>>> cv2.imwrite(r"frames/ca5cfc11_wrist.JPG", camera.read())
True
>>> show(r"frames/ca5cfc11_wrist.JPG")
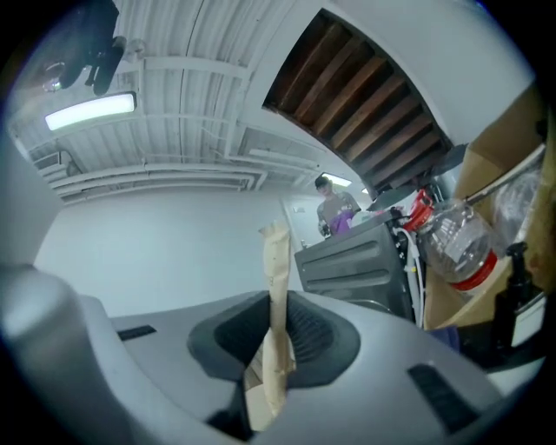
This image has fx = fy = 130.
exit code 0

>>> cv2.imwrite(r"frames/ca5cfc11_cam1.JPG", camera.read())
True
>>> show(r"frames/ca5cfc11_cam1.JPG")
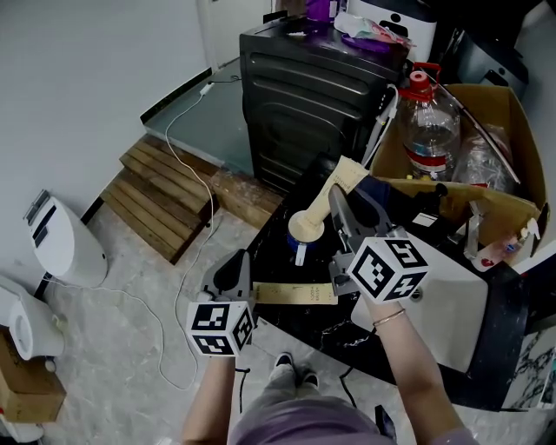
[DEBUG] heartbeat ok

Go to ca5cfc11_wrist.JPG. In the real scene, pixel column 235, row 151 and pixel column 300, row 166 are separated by 1.1 m, point to point.
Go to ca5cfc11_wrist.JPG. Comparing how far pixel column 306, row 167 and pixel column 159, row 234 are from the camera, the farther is pixel column 306, row 167.
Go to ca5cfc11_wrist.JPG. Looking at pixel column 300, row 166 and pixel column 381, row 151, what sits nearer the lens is pixel column 381, row 151.
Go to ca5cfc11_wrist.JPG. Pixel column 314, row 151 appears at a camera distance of 2.2 m.
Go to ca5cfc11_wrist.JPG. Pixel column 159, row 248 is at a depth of 1.3 m.
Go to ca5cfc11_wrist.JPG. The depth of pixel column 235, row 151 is 1.6 m.
